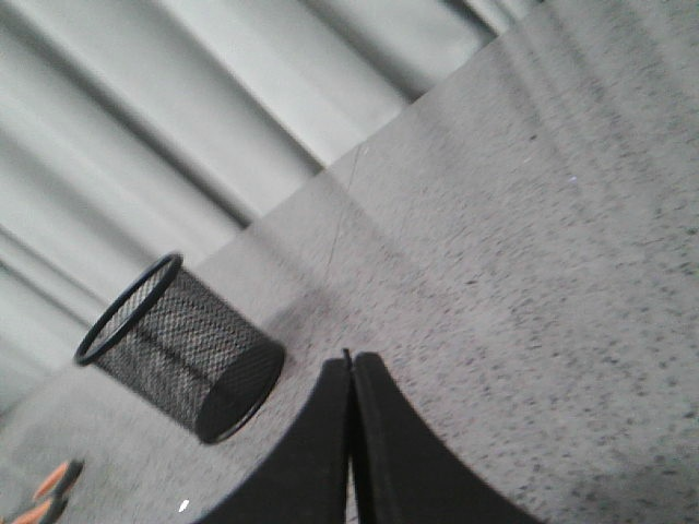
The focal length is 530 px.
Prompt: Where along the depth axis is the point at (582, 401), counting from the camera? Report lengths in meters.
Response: 0.180 meters

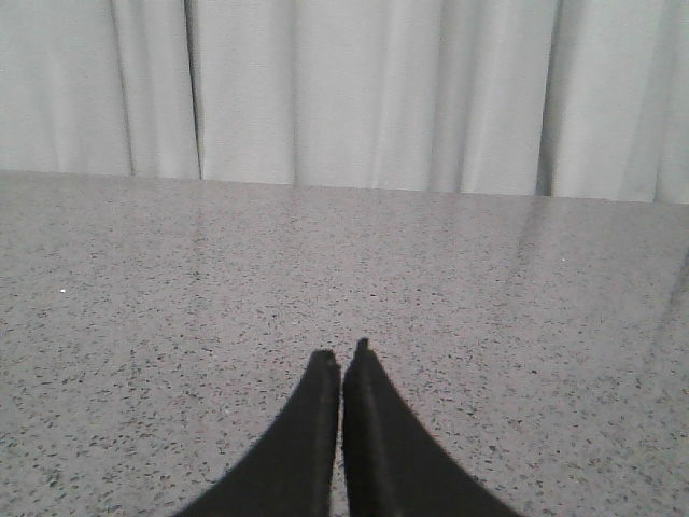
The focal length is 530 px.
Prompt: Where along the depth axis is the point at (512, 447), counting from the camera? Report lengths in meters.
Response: 0.239 meters

